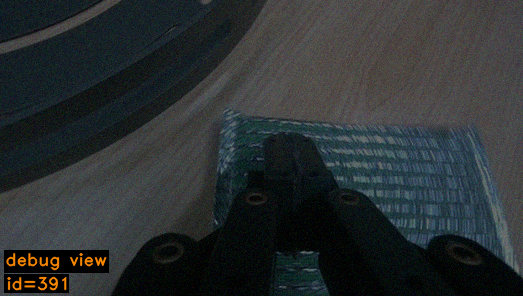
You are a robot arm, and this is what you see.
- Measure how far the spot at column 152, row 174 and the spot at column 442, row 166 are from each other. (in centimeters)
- About 13.8 cm
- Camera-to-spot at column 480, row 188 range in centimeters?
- About 14.0 cm
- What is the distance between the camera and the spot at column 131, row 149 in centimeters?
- About 12.2 cm
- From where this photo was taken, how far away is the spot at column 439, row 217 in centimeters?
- About 11.6 cm
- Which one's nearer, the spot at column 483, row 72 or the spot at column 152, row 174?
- The spot at column 152, row 174
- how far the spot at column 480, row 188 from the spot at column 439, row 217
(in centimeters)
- About 4.6 cm
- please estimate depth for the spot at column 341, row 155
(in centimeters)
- About 12.2 cm
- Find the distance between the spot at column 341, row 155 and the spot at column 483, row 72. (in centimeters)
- About 12.7 cm
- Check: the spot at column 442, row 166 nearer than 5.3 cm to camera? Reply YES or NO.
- NO
